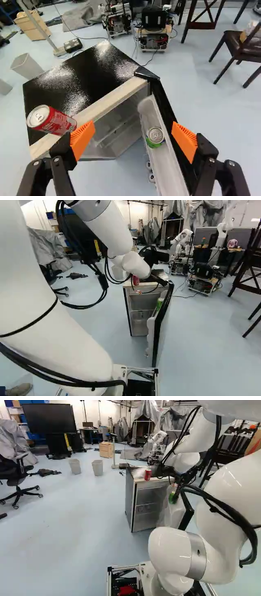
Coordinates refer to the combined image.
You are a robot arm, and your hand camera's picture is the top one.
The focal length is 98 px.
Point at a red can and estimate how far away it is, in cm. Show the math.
Pixel: (59, 122)
Edges: (47, 133), (56, 110)
Size in pixels = sqrt((56 - 47)^2 + (133 - 110)^2) = 25 px
Physical size: about 6.6 cm
Depth = focal length * physical size / size in pixels = 98 * 6.6 / 25 = 25.9 cm
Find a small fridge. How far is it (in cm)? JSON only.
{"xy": [65, 81], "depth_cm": 42.1}
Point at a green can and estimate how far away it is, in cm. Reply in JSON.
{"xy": [155, 137], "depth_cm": 31.1}
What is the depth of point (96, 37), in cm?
226.5
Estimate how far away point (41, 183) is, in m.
0.094
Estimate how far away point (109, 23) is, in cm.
195.9
